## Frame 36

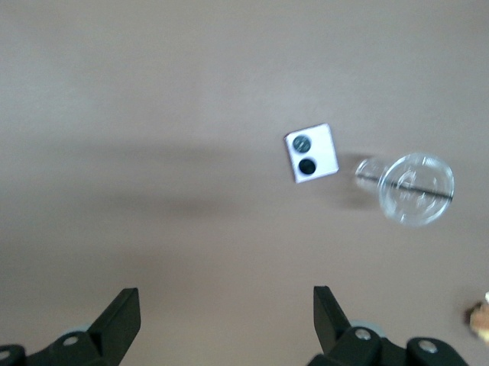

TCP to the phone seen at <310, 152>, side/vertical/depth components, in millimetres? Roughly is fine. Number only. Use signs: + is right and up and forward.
(125, 73, 359)
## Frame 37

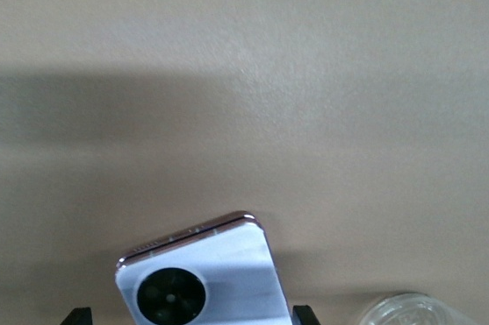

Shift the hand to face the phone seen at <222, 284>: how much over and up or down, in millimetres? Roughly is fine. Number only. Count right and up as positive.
(14, 12)
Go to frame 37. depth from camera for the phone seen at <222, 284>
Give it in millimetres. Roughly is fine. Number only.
167
